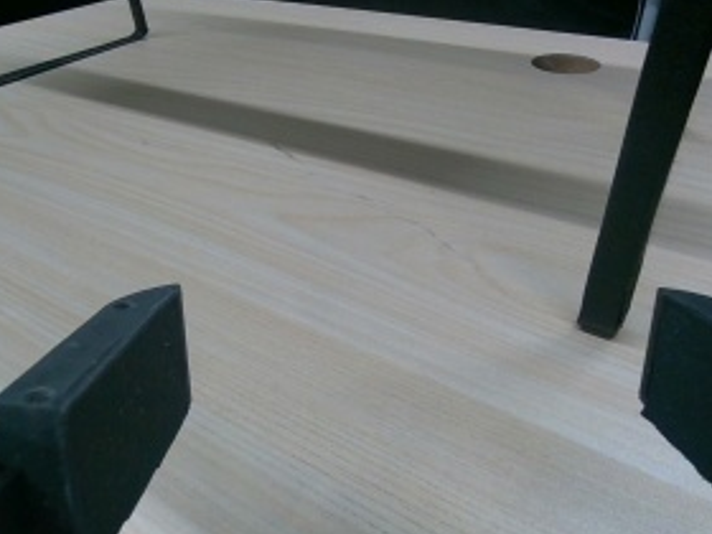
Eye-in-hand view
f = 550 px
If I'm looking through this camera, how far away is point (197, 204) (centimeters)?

20.0

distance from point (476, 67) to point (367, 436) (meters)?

0.257

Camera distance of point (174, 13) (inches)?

18.0

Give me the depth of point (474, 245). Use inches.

6.8

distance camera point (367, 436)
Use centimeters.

11.7

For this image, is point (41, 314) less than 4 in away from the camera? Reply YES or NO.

NO

